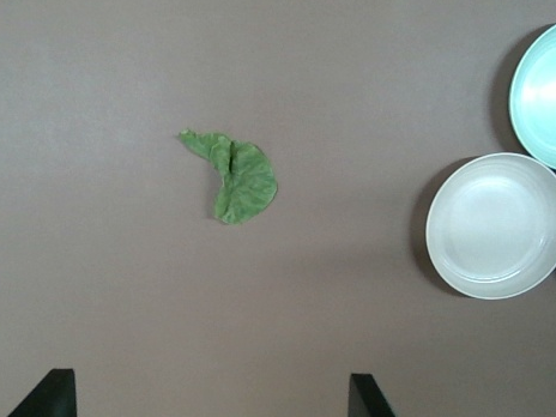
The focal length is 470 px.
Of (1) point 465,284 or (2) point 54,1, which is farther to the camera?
(1) point 465,284

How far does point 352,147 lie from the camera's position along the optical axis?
631 mm

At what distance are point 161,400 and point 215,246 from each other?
24.2cm

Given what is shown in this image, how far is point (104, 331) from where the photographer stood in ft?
2.068

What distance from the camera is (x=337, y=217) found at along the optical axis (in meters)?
0.642

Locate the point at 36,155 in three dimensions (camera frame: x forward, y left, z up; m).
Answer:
(0.590, 0.318, 0.071)

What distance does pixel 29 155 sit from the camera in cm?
58.9

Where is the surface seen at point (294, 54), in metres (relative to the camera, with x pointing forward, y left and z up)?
(0.608, -0.020, 0.199)

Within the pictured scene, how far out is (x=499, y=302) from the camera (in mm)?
682

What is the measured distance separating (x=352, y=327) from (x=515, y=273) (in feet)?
0.776

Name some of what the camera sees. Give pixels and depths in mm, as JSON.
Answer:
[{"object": "lettuce", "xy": [235, 175], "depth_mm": 613}]

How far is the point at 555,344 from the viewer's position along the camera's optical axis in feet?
2.293

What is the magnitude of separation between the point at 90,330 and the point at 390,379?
1.429 ft

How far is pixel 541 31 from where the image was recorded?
2.086ft

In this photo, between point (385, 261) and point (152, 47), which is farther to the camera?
point (385, 261)

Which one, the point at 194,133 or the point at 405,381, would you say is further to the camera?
the point at 405,381

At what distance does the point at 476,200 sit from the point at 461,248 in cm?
6.8

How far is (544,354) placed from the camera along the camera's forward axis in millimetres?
699
